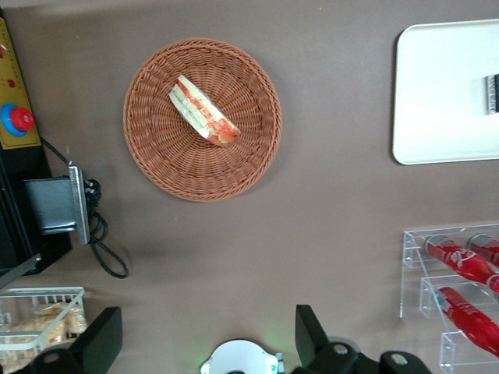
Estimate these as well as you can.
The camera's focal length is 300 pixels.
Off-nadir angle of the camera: 11°
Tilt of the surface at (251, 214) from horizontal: 0°
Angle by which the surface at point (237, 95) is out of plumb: 83°
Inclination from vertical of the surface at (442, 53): 90°
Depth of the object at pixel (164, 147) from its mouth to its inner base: 2 in
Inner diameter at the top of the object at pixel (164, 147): 11 in
